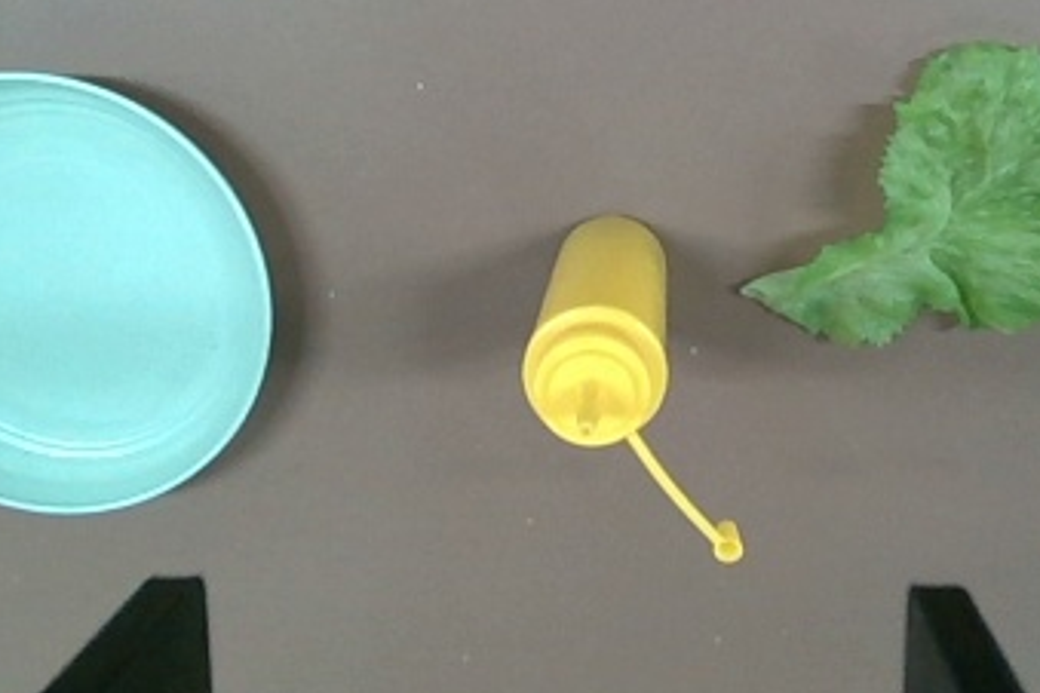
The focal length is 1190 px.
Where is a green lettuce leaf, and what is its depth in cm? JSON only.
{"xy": [1010, 173], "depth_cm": 50.2}
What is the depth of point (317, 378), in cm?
53.6
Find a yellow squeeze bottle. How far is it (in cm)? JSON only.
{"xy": [593, 366], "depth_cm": 37.3}
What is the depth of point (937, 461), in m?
0.539
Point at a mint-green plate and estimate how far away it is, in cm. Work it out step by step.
Position in the image: (41, 283)
Opposite edges: (41, 75), (41, 510)
Size in the image = 510 - 75 = 435 px
Physical size ≈ 19.5 cm
Distance = focal length · physical size / size in the image = 1190 · 19.5 / 435 = 53.3 cm
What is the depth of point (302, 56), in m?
0.503
